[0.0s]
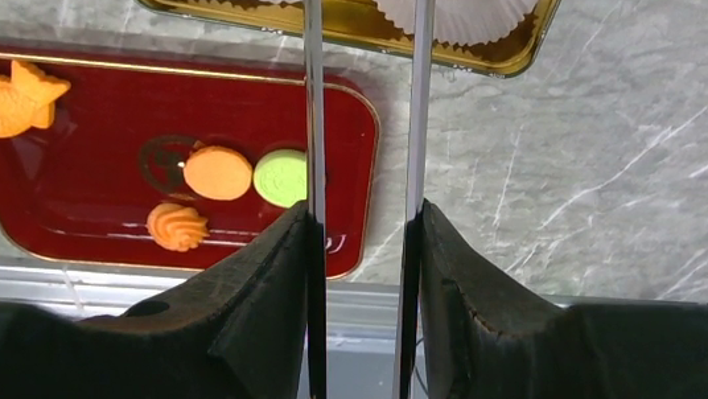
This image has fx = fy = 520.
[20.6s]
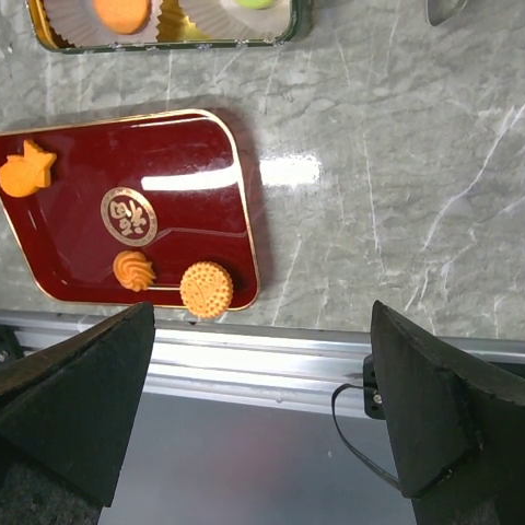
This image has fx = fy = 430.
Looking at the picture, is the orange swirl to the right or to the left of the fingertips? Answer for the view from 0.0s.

left

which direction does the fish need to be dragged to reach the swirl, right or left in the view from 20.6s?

right

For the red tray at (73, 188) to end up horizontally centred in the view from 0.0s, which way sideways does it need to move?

right

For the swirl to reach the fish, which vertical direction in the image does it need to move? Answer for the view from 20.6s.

up

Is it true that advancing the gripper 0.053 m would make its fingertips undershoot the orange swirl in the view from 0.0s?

yes

